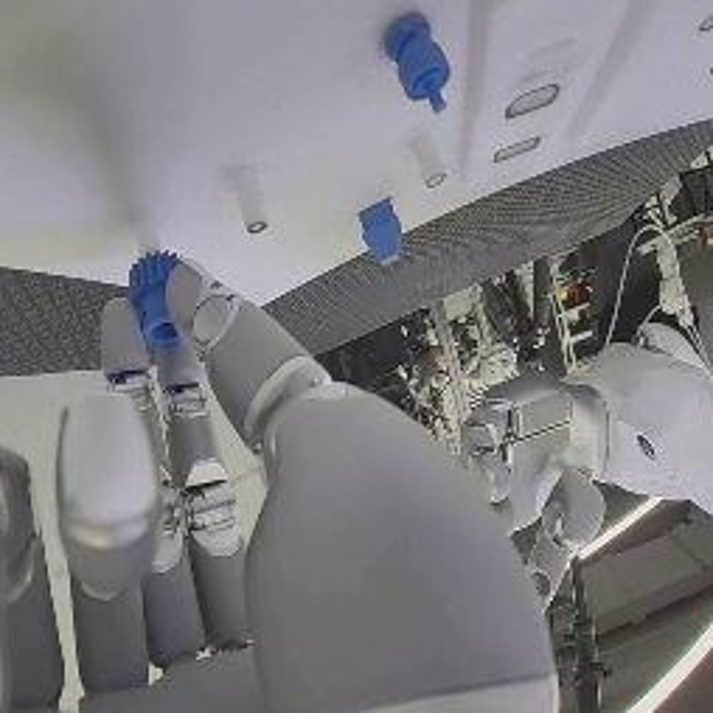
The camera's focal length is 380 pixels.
From the viewpoint of this photo, the spot at (26,293) is 122 millimeters away.
The direct distance between the spot at (254,276) and the spot at (200,85) works out to 145 millimeters.
The segment joining the spot at (57,284) and the spot at (268,183) has a length of 98 millimeters.
Comparing the spot at (470,152) with the spot at (254,276), the object at greater depth is the spot at (254,276).
Depth-wise, of the spot at (200,85) and the spot at (268,183), the nearer is the spot at (200,85).
Looking at the spot at (57,284) and the spot at (593,663), the one further back is the spot at (593,663).
The Euclidean distance from the spot at (26,293) to the spot at (593,663) measures 865 millimeters.
